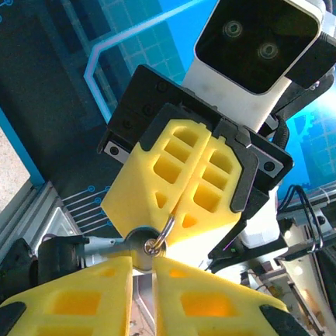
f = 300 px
Looking through the camera, the padlock at (140, 244) is about 104 mm away.
